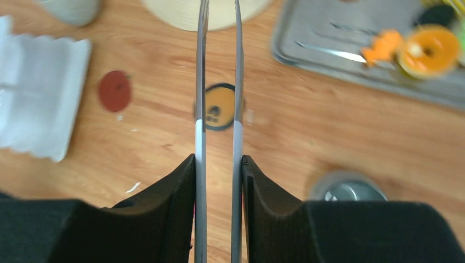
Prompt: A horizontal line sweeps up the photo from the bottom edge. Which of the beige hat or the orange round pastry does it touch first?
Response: The orange round pastry

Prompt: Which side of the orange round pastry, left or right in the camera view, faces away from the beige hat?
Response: Right

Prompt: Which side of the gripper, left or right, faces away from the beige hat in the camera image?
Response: Right

